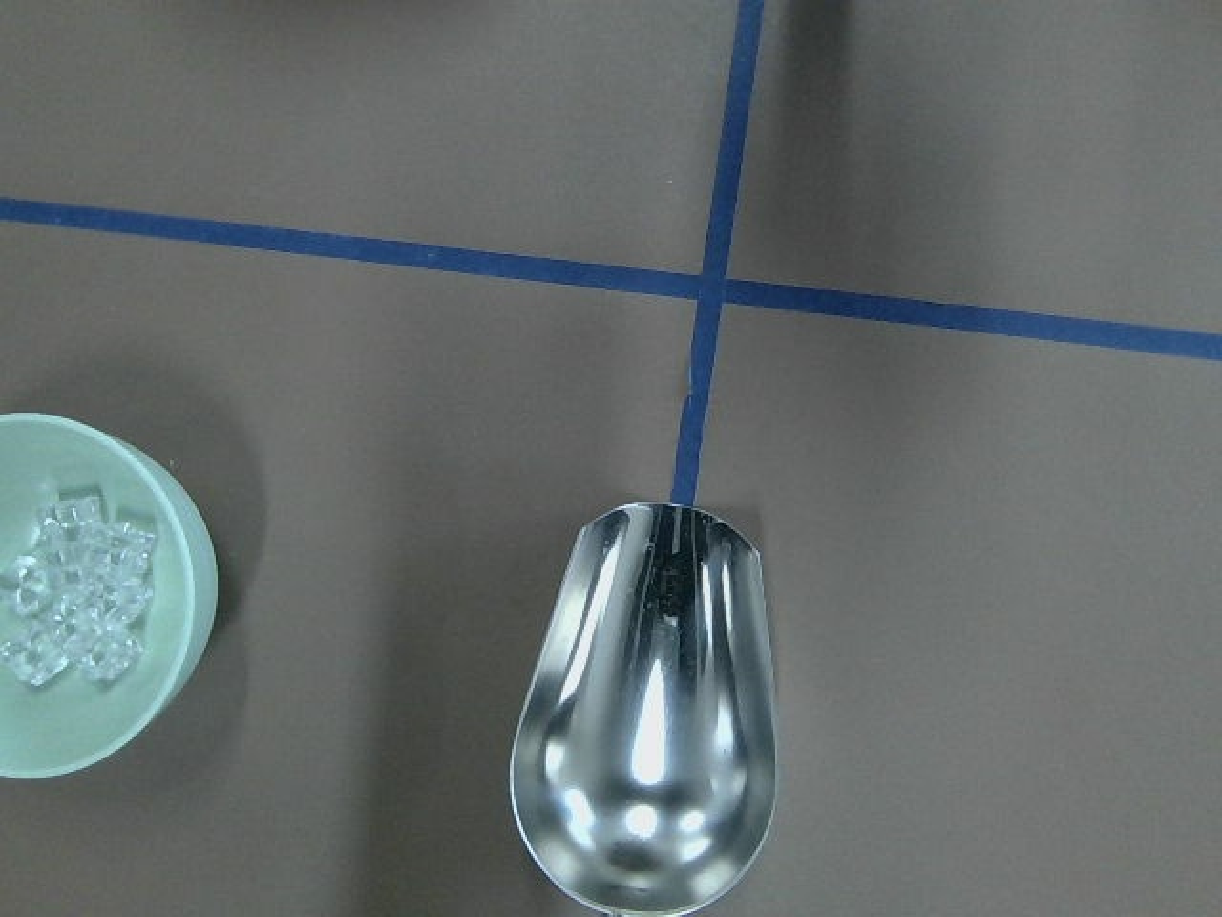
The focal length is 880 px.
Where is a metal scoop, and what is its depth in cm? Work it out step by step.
Location: (642, 768)
Opposite edges: (524, 709), (774, 709)
Apparent size = 774 - 524 = 250 px
Real size ≈ 9.8 cm
Depth = focal length * real size / apparent size = 880 * 9.8 / 250 = 34.5 cm
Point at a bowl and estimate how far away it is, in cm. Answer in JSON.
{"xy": [65, 725], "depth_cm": 36.4}
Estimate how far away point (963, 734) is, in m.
0.355
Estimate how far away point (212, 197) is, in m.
0.384
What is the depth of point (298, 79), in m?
0.381
